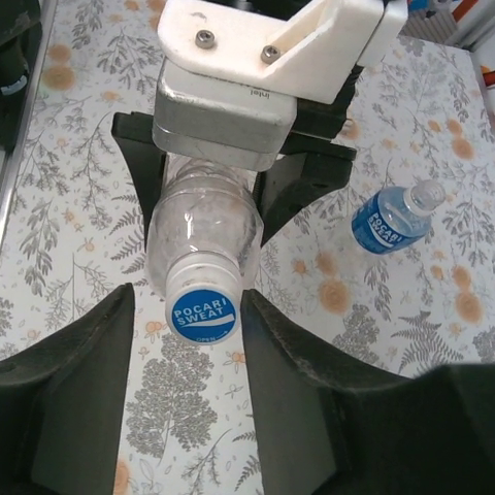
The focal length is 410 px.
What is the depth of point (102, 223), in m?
0.455
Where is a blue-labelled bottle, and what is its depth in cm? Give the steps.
Pixel: (391, 222)
Edges: (386, 188), (413, 242)
Size in pixels = sqrt((413 - 386)^2 + (242 - 188)^2) = 60 px
Actual size: about 6.0 cm
Depth = focal length * actual size / size in pixels = 410 * 6.0 / 60 = 41.0 cm
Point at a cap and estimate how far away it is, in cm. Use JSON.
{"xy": [203, 312], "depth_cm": 15.3}
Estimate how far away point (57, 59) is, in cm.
52.4
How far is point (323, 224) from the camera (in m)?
0.521
